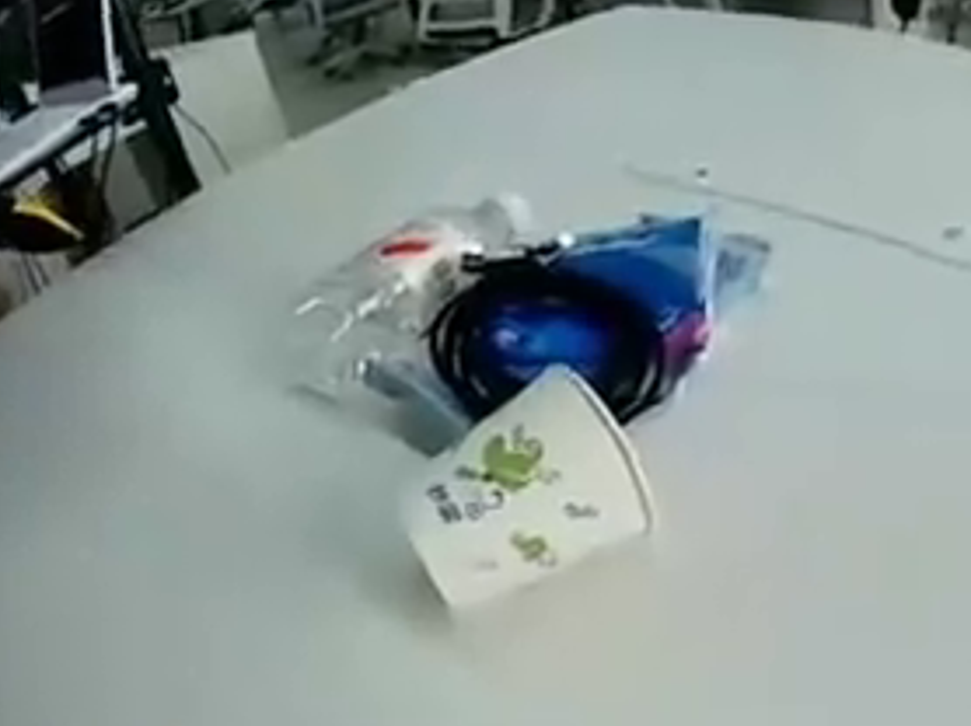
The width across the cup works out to eight centimetres.
